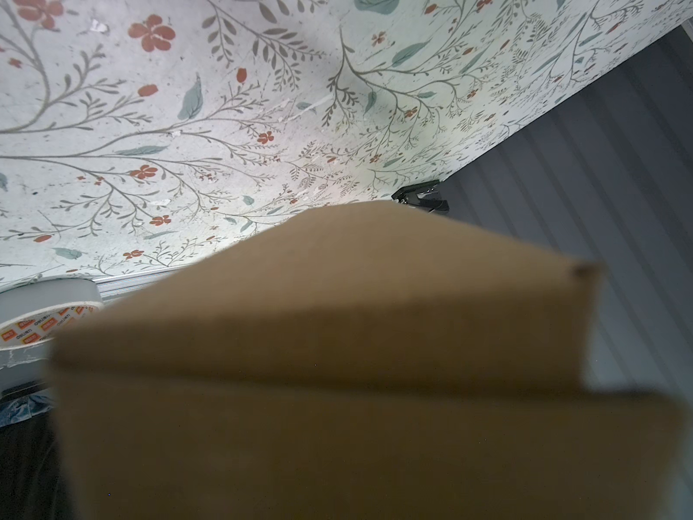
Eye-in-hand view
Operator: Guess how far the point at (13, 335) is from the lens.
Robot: Approximately 27.2 cm.
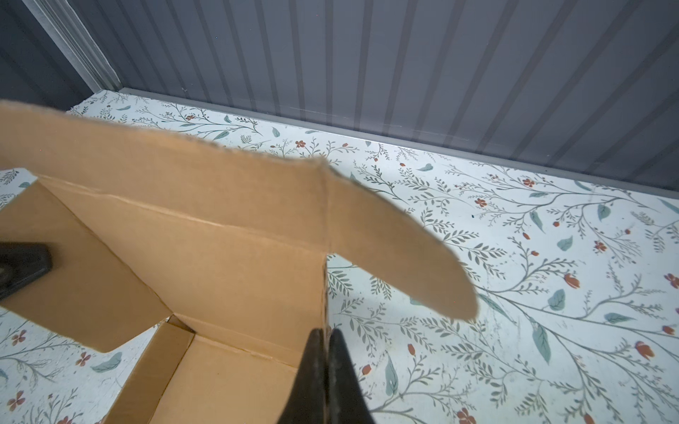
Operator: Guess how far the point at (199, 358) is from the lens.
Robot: Approximately 22.6 cm.
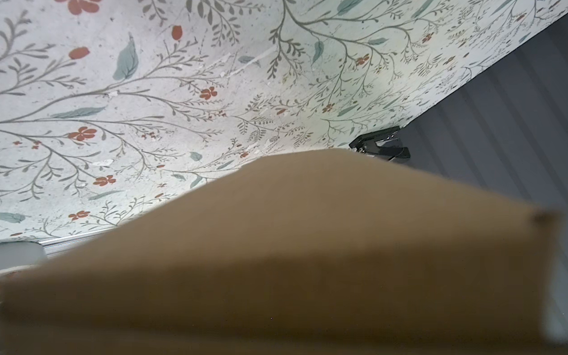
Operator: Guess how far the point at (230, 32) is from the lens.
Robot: Approximately 19.4 cm.
